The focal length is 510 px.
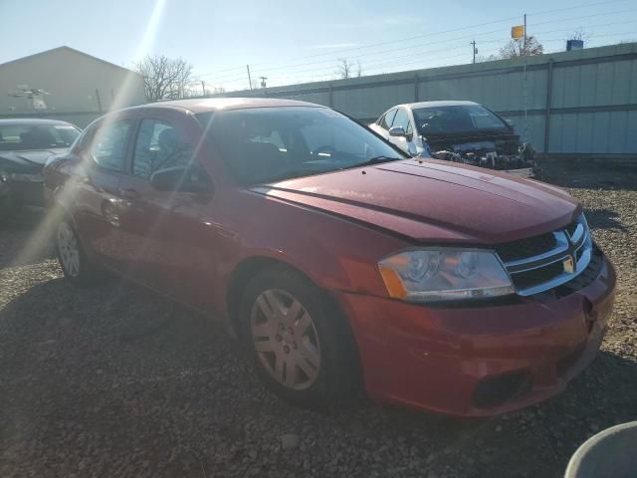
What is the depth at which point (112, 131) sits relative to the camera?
13.8 feet

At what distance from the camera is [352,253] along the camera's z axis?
7.33ft

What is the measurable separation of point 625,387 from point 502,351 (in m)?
1.15

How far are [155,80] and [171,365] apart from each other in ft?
173

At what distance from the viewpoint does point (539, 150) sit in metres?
13.0

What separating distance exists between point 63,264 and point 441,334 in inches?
165

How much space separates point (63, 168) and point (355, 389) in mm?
3803

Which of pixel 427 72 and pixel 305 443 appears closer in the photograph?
pixel 305 443

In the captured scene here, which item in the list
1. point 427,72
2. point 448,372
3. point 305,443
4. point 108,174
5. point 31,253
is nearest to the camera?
point 448,372

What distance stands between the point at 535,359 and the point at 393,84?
47.9ft

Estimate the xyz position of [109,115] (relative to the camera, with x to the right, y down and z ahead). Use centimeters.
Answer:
(-181, -107, 441)

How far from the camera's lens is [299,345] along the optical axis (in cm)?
252

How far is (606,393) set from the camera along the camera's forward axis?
8.64 ft

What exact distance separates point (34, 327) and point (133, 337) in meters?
0.96

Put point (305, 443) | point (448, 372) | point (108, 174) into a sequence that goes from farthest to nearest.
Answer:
1. point (108, 174)
2. point (305, 443)
3. point (448, 372)

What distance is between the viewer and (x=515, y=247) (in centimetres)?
223

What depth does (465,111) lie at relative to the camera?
884 cm

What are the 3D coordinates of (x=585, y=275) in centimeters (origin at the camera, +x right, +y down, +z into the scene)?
(128, 17, 245)

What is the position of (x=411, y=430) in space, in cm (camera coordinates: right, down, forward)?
(45, 92, 245)

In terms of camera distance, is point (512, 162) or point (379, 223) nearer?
point (379, 223)

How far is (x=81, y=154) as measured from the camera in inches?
182

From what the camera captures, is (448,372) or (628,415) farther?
(628,415)

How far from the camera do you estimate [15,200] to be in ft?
24.4
